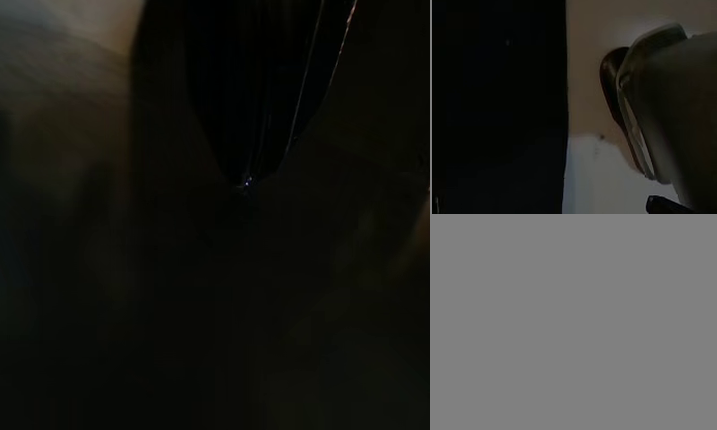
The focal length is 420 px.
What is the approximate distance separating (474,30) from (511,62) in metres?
0.057

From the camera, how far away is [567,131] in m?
0.521

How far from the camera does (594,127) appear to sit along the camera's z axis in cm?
53.1

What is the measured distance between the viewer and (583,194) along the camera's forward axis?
540mm

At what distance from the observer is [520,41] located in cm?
50.3

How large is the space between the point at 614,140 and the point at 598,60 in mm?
102

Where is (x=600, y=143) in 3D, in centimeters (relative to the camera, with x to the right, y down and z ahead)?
(3.3, 4.6, 53.6)

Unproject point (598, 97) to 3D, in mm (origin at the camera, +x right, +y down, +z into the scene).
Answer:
(29, -11, 532)

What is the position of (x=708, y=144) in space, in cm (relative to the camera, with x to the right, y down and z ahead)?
(3.5, 1.0, 11.7)

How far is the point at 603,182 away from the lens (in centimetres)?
54.5

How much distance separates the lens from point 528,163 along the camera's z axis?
1.698 ft

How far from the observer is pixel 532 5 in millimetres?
506

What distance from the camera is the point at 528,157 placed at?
51.2 cm

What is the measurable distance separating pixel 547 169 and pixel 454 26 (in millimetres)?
207

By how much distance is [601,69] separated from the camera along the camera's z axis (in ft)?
1.718
